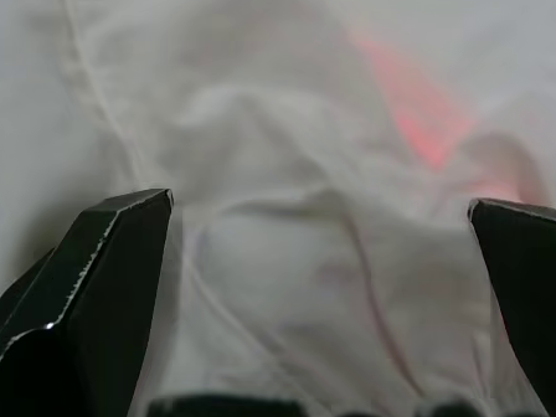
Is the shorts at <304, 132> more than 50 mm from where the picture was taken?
yep
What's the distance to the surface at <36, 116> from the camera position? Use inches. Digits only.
3.9
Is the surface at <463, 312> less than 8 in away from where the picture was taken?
yep
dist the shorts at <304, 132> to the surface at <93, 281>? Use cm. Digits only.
5.9
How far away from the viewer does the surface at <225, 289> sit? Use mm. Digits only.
96
